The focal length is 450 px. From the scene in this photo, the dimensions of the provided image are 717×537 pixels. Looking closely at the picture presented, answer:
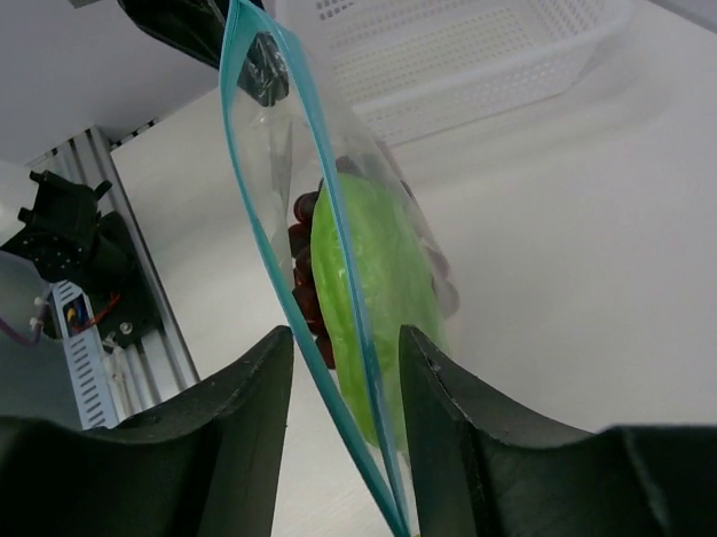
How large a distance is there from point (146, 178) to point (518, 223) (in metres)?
0.497

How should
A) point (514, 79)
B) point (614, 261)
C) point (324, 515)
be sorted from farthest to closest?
point (514, 79), point (614, 261), point (324, 515)

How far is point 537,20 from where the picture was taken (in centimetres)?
57.6

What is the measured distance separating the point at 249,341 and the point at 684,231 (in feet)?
1.444

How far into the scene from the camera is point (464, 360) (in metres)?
0.413

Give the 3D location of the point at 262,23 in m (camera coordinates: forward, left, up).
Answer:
(0.165, 0.035, 0.091)

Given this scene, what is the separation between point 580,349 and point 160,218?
51.1cm

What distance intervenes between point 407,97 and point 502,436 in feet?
1.376

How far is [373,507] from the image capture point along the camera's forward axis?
37.5 cm

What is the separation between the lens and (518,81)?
1.546ft

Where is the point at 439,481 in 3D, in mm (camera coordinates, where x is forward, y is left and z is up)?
(82, -15, -39)

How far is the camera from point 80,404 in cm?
48.2

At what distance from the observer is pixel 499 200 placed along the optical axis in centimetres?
48.0

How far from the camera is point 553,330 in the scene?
1.332 ft

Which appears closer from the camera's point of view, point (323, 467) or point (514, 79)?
point (323, 467)

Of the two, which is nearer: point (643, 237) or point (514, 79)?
point (643, 237)

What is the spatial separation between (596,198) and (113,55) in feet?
2.220

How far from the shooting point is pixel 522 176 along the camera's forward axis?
0.487m

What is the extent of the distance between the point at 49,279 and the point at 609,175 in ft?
1.959

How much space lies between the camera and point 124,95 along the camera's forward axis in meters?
0.701

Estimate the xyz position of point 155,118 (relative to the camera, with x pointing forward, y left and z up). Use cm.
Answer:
(70.3, 32.1, 23.7)

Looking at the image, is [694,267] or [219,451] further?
[694,267]

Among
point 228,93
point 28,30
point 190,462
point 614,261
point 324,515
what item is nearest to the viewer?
point 190,462
